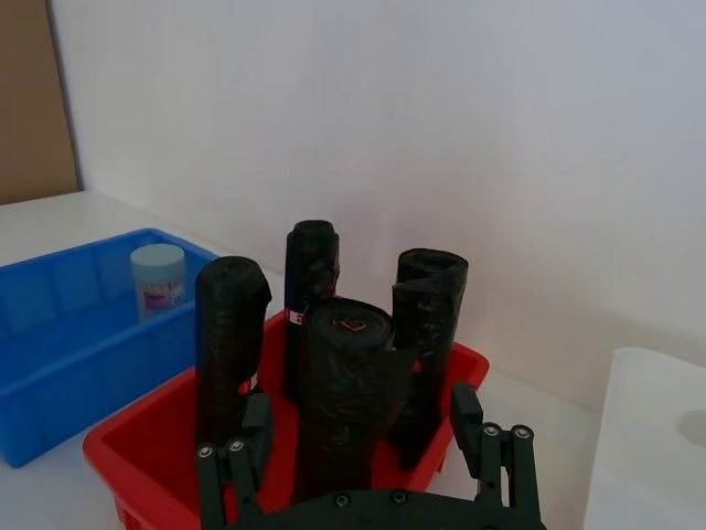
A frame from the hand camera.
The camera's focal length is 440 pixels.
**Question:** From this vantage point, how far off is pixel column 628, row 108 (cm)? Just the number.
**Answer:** 32.8

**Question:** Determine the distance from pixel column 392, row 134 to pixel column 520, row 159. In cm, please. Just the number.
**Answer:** 12.9

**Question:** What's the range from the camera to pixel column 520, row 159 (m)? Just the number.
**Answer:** 0.382

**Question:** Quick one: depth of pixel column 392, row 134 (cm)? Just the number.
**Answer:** 44.1

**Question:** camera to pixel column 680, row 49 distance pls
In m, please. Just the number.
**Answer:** 0.301

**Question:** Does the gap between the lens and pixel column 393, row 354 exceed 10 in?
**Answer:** no

